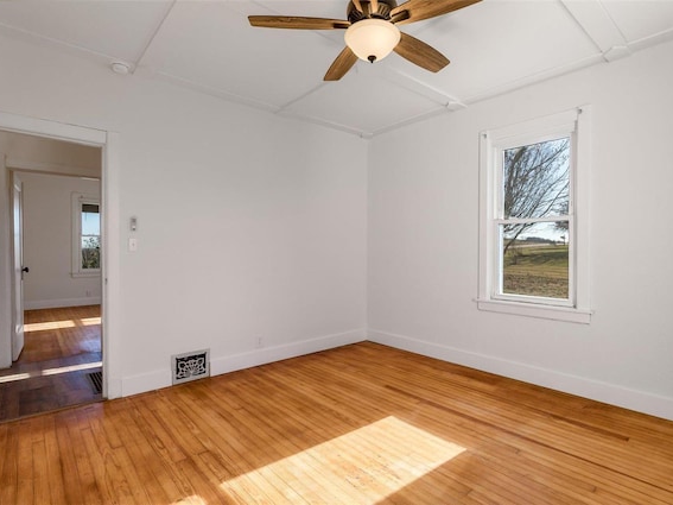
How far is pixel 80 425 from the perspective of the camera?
2596 mm

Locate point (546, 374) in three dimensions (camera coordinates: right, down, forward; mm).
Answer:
(1902, 1104, 3211)

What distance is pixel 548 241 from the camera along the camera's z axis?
332 cm

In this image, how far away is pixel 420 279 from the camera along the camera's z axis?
429 centimetres

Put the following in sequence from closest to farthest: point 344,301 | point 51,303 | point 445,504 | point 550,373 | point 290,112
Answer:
point 445,504
point 550,373
point 290,112
point 344,301
point 51,303

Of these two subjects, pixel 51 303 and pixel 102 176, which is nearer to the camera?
pixel 102 176

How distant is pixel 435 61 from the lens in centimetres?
238

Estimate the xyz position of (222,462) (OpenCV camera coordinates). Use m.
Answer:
(-0.67, 1.25, 2.15)

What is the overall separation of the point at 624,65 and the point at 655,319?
1.97 meters

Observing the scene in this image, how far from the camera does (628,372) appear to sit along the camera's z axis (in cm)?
278

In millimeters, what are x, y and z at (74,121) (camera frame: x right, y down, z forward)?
(-2086, -1041, 2910)

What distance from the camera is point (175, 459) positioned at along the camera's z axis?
2.18 m

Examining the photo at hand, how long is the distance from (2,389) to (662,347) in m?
5.45

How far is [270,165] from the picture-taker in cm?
402

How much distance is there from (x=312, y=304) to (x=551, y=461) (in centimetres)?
286

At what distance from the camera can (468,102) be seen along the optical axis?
3.70m

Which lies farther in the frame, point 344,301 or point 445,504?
point 344,301

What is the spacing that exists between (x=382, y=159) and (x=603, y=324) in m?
3.04

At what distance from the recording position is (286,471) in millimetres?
2066

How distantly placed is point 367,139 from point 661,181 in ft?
10.5

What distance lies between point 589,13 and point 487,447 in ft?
9.35

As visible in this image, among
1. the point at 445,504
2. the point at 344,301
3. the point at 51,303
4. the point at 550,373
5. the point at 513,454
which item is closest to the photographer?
the point at 445,504
